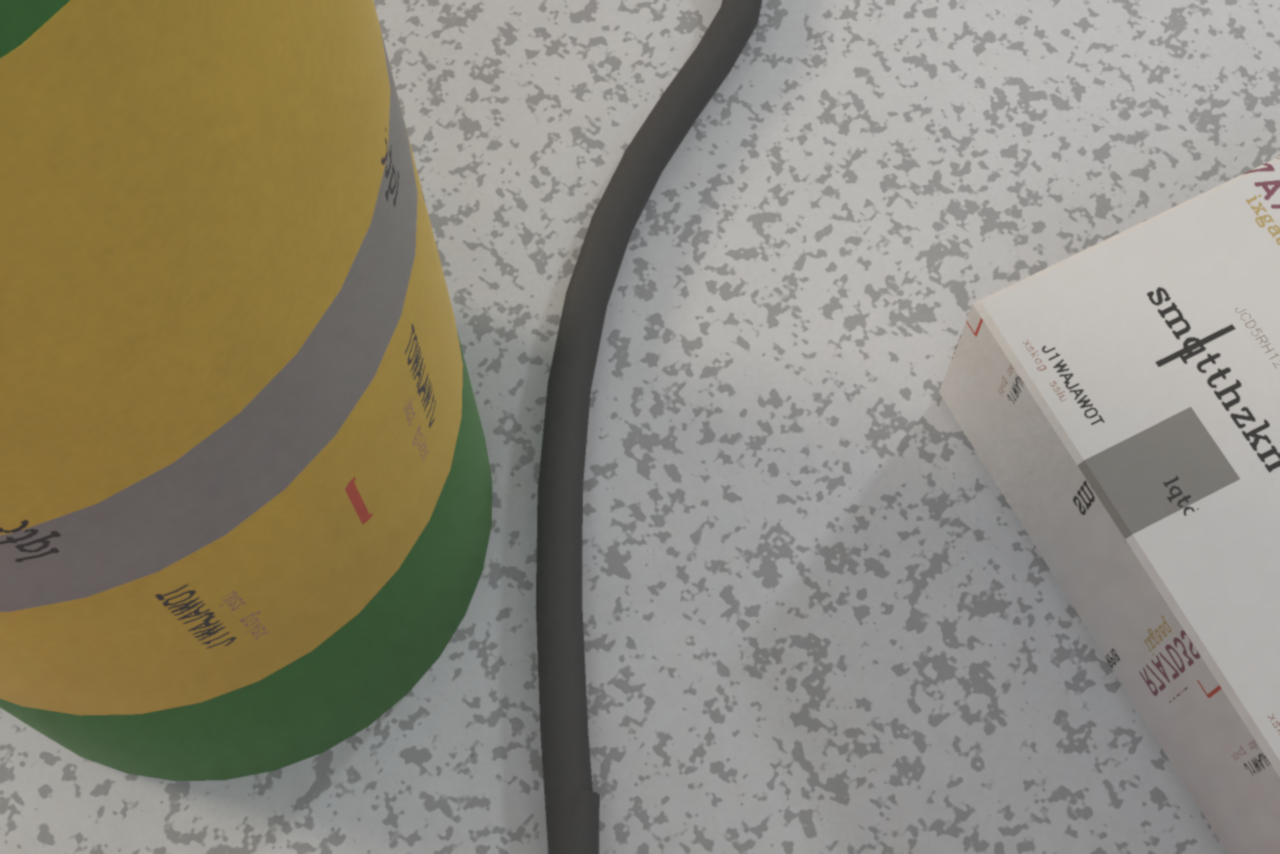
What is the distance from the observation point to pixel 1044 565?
237 mm

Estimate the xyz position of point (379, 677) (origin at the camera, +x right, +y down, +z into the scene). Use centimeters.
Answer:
(-3.3, 3.2, 21.7)

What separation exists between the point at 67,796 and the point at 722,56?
0.462 ft

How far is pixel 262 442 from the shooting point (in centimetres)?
14.6

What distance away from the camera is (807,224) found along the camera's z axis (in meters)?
0.26

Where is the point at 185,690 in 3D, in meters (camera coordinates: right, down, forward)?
(-0.049, 0.028, 0.185)

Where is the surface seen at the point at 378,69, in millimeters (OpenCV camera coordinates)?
(-22, -30, 144)

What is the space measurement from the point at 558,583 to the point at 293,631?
53mm

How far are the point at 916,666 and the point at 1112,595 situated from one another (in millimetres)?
28

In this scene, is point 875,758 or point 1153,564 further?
point 875,758

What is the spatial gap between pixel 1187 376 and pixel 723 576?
6.6cm

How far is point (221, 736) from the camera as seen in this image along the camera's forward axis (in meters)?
0.21

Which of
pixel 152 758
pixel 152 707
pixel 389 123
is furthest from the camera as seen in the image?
pixel 152 758

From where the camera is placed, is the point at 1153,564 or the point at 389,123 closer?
the point at 389,123

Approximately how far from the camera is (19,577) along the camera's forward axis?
14.5 centimetres

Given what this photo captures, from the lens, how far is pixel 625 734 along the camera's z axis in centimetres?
22.9

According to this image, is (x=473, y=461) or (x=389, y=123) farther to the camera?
(x=473, y=461)

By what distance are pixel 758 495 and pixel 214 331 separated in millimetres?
124

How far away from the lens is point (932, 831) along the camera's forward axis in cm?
22.3

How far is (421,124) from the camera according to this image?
0.867 ft

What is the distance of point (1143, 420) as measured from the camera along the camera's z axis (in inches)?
8.35

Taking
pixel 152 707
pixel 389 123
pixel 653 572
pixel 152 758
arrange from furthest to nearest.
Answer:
pixel 653 572, pixel 152 758, pixel 152 707, pixel 389 123

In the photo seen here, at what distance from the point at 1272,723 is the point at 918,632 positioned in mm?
50
